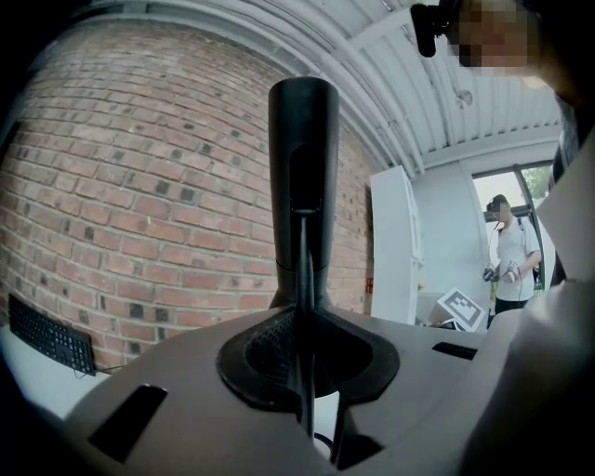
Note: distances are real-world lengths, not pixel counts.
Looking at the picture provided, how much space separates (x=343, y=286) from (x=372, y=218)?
0.647 meters

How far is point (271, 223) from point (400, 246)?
0.776 meters

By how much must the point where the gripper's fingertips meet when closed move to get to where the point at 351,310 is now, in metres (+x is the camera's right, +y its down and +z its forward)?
(0.312, 0.402, 0.677)

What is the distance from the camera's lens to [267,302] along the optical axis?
47.2 centimetres

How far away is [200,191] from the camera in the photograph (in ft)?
1.203

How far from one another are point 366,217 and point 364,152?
2.455 ft

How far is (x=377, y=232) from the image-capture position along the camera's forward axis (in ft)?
2.948

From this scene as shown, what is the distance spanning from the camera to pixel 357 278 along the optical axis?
851 millimetres

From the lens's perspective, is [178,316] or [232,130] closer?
[178,316]

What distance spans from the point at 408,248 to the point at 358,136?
1.205 m

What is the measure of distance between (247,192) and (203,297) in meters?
0.366

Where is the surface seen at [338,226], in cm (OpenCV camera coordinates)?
(21.9, -6.4, 77.8)

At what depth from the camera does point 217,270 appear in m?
0.382

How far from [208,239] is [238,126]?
457mm

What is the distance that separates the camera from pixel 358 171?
3.399 feet

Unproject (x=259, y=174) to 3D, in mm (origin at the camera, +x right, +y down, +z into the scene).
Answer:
(-154, -243, 501)

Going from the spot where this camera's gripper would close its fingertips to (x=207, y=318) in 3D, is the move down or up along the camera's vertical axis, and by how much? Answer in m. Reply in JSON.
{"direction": "down", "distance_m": 0.189}

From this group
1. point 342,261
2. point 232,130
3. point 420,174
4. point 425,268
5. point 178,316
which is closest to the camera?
point 178,316

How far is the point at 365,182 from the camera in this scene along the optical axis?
1097 millimetres

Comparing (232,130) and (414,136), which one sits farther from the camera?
(414,136)

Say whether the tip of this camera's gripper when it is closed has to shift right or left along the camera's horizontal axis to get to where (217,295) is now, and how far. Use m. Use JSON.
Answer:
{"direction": "left", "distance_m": 0.259}

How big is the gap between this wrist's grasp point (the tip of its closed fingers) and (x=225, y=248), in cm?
38.0

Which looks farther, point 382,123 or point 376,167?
point 376,167

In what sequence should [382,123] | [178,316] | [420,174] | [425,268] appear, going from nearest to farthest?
1. [178,316]
2. [382,123]
3. [425,268]
4. [420,174]

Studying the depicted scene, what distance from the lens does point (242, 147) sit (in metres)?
0.460

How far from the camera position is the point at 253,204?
0.477m

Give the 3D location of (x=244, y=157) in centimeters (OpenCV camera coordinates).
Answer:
(-20.7, -30.1, 46.5)
